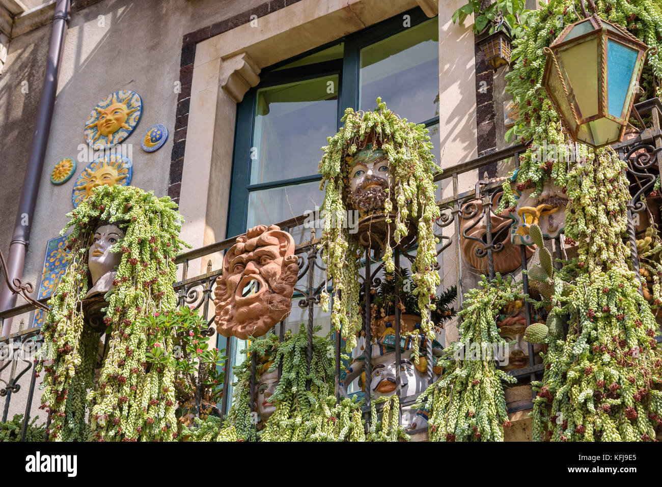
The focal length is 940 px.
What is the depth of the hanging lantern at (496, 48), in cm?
669.1
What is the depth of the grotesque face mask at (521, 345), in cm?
470.3
